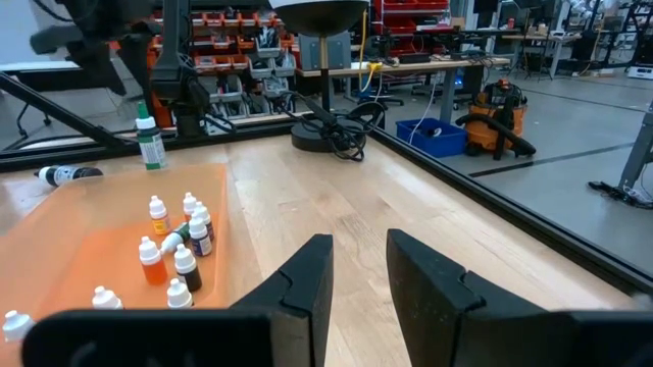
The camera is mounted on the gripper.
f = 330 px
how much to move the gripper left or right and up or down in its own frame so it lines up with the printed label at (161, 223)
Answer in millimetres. Left 207 mm, then down 122 mm
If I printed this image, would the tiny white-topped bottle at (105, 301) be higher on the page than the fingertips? No
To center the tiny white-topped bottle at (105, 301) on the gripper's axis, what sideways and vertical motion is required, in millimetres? Left 177 mm, then down 110 mm
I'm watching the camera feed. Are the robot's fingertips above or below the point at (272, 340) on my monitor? Above
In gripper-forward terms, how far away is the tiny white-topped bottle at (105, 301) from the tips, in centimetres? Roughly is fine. 10 cm
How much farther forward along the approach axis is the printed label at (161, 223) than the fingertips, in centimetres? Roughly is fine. 25 cm
